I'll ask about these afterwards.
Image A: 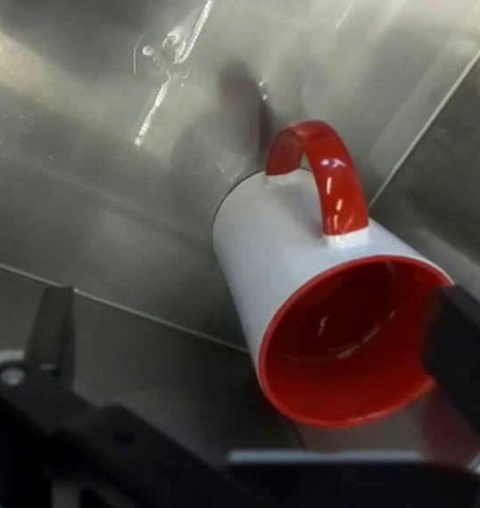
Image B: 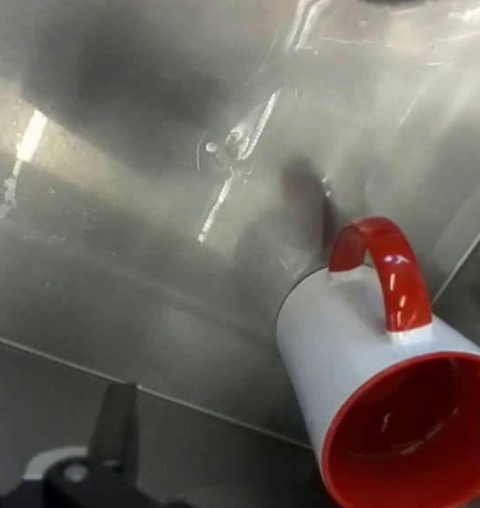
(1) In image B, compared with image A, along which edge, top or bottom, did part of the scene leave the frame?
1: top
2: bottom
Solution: 2: bottom
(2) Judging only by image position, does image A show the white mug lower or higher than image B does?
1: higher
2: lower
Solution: 1: higher
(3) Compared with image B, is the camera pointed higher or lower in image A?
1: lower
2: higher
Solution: 1: lower
